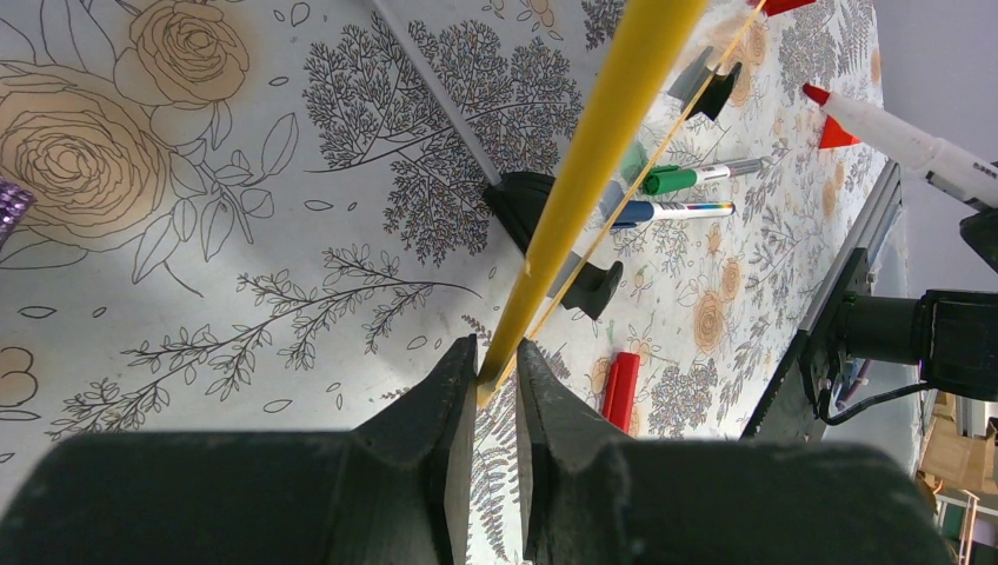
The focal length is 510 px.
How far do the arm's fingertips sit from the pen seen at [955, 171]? 127 millimetres
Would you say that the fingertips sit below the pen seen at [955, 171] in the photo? yes
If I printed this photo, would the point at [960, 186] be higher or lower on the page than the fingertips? higher
